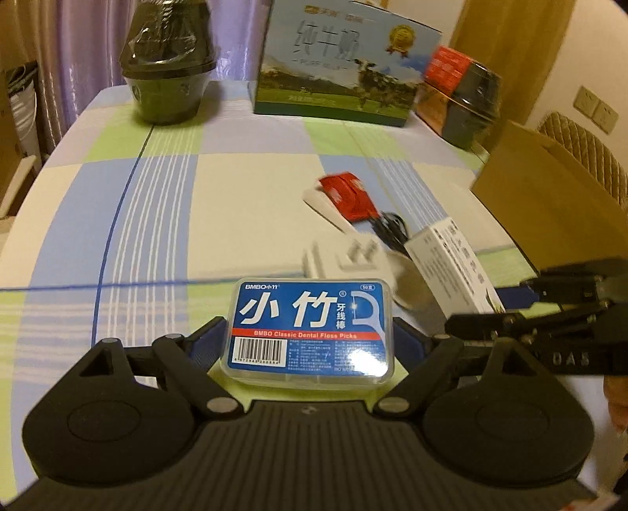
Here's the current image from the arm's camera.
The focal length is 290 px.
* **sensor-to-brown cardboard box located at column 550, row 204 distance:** 0.269 m
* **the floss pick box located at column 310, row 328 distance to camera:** 0.133 m
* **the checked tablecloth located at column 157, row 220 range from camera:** 0.230 m
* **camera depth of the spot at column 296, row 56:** 0.339 m
